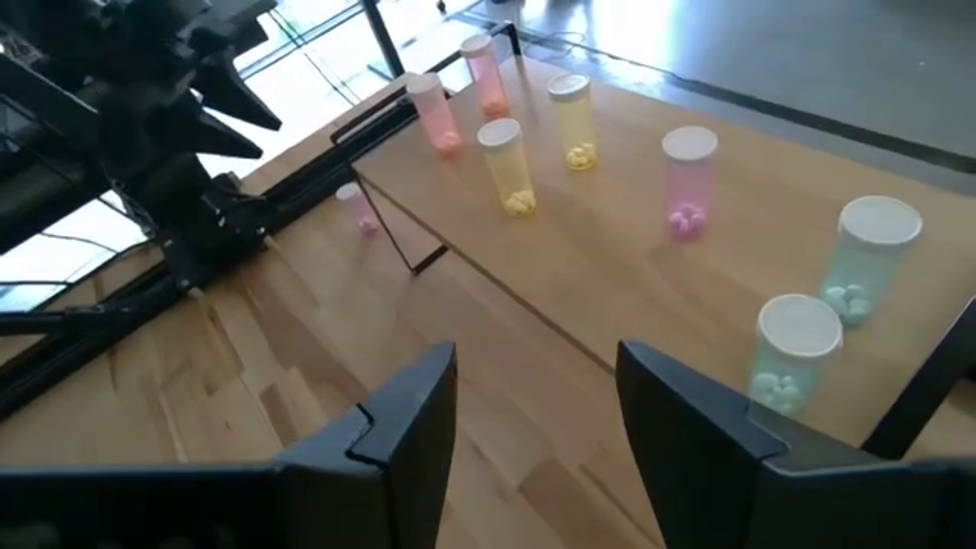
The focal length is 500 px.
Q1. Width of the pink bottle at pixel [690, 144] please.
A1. 0.9 inches

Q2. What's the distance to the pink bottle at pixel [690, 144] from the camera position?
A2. 9.7 inches

